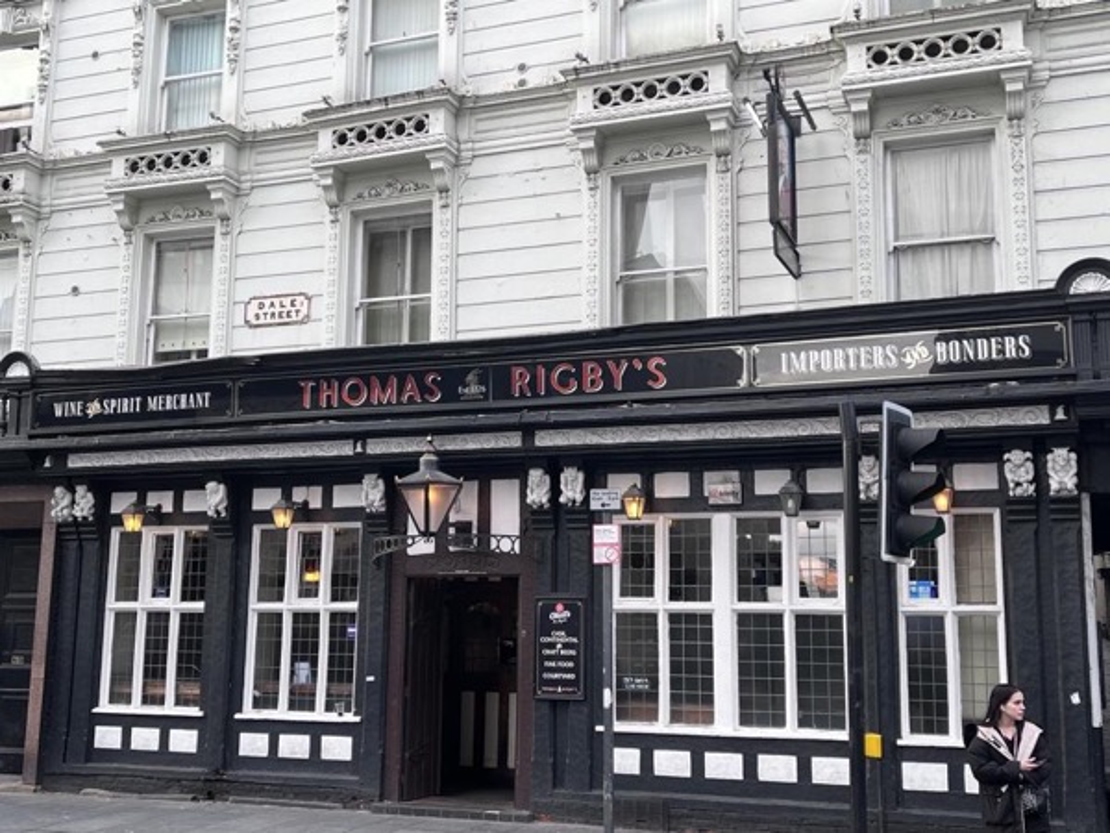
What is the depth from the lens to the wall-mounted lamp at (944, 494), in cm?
1215.6
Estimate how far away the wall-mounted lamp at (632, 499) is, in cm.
1322.7
